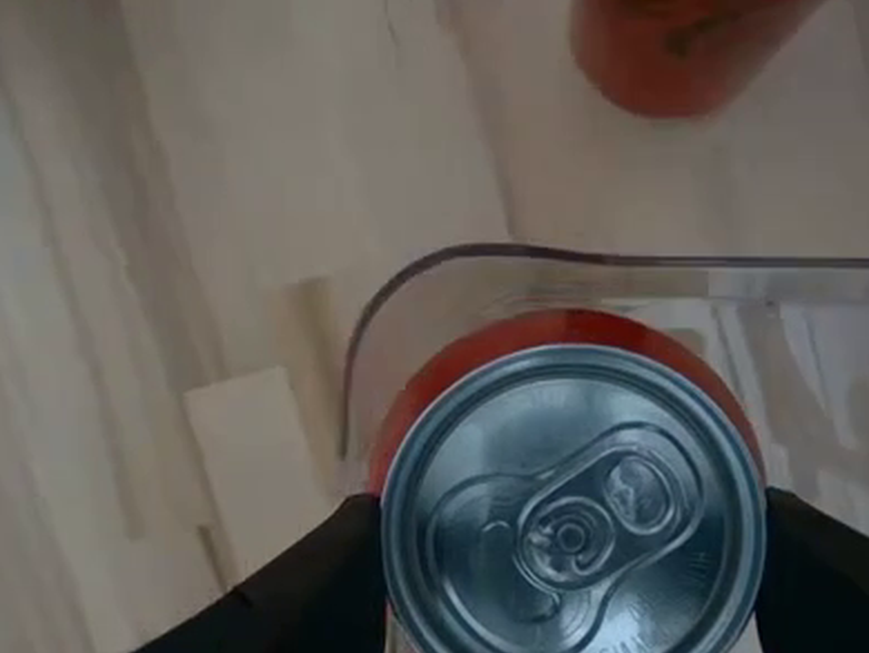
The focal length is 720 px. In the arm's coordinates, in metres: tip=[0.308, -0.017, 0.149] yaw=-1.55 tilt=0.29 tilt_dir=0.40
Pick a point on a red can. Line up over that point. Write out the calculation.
Red can: at (671, 52)
Going straight down, the gripper lands at: (548, 531)
Gap right in the image ≈ 0.028 m
Gap up in the image ≈ 0.101 m
Image right, in the arm's axes = (cos(yaw), sin(yaw)) = (cos(-1.55), sin(-1.55)) = (0.021, -1.000)
Image up, in the arm's axes = (-sin(yaw), cos(yaw)) = (1.000, 0.021)
Move = gap right * image right + gap up * image up = 0.028 * (0.021, -1.000) + 0.101 * (1.000, 0.021) = (0.102, -0.026) m
Target = tip + move = (0.308, -0.017) + (0.102, -0.026) = (0.410, -0.043) m
Length of the move = sqrt(0.102^2 + (-0.026)^2) = 0.105 m
Lined up already (within 0.02 m)? 0.105 >= 0.02, so no
